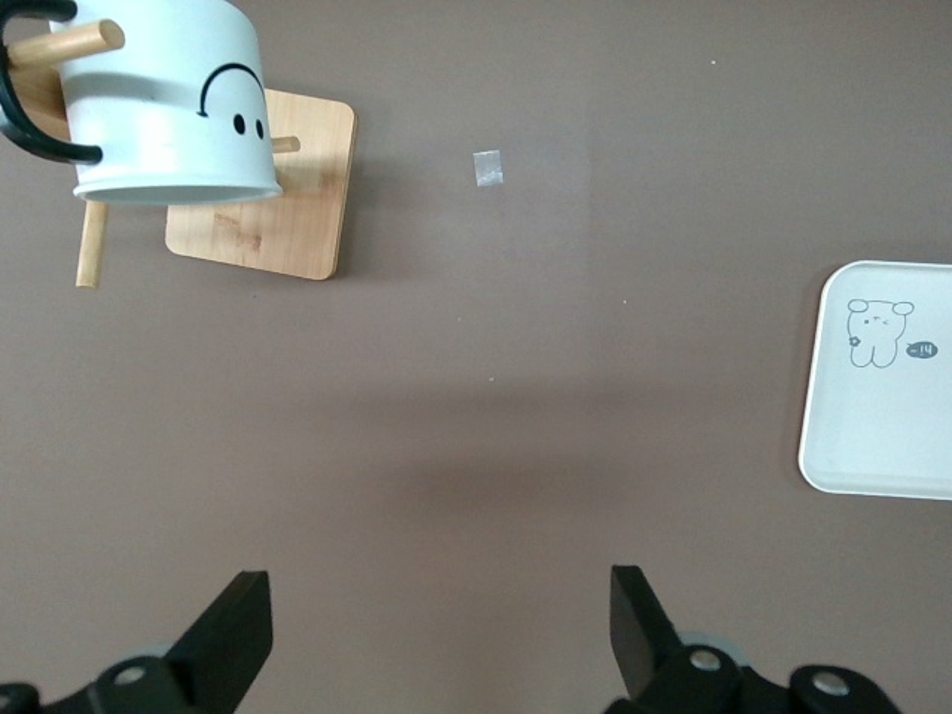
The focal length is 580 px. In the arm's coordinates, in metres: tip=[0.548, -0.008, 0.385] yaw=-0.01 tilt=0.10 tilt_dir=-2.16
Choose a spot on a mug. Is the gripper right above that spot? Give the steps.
Mug: at (167, 112)
Going straight down, the gripper lands at: (493, 358)
Offset right in the image ~ -0.131 m
Offset up in the image ~ 0.157 m
Image right, in the arm's axes = (cos(yaw), sin(yaw)) = (cos(-0.01), sin(-0.01)) = (1.000, -0.010)
Image up, in the arm's axes = (-sin(yaw), cos(yaw)) = (0.010, 1.000)
Move = offset right * image right + offset up * image up = -0.131 * (1.000, -0.010) + 0.157 * (0.010, 1.000) = (-0.129, 0.158) m
New position = tip + move = (0.548, -0.008) + (-0.129, 0.158) = (0.419, 0.150) m
Distance to move = sqrt((-0.129)**2 + 0.158**2) = 0.204 m
Lined up (within 0.02 m)? 0.204 >= 0.02, so no
